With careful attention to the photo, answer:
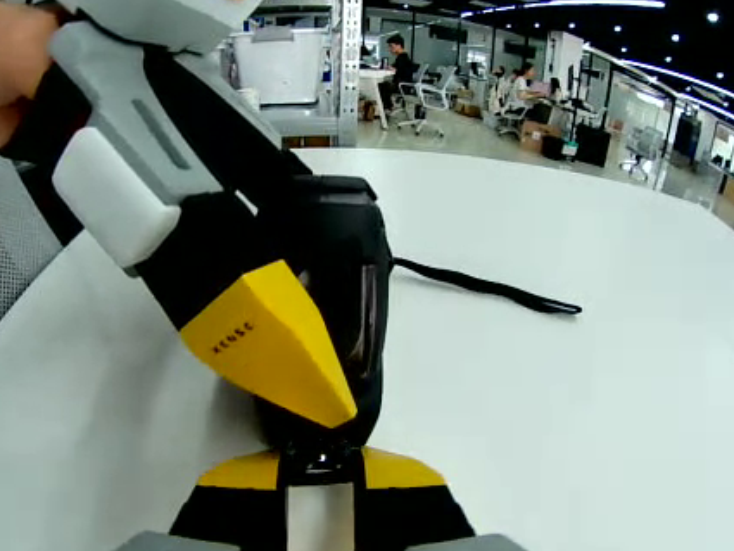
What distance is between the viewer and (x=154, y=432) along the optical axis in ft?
0.402

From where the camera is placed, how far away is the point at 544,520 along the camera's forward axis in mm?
105

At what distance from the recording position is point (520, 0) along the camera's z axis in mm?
4339

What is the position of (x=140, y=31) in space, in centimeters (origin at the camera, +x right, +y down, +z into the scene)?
(-6.6, -7.5, 7.7)

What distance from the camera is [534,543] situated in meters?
0.098

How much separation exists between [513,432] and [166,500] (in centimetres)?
14.3

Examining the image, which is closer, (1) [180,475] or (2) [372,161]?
(1) [180,475]

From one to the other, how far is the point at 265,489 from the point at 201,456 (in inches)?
2.32

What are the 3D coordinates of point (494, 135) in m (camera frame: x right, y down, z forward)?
(1.781, -1.892, 4.539)

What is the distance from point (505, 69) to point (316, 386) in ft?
20.722

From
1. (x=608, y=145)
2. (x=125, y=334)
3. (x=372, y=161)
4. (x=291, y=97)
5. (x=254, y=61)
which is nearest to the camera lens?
(x=125, y=334)

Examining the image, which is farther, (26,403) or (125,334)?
(125,334)

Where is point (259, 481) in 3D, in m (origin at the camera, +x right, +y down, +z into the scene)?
(-0.026, 0.053, 0.081)

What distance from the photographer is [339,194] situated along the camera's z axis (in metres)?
0.118

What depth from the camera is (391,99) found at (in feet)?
14.109

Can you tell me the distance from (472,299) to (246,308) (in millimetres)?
167

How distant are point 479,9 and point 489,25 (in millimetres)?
321

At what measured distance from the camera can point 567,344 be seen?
19.2 centimetres

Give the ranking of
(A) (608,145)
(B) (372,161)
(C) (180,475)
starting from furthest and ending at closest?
(A) (608,145) → (B) (372,161) → (C) (180,475)

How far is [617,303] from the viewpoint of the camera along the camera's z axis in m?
0.231

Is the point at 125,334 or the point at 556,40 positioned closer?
the point at 125,334

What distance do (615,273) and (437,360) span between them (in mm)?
211

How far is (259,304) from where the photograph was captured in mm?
83
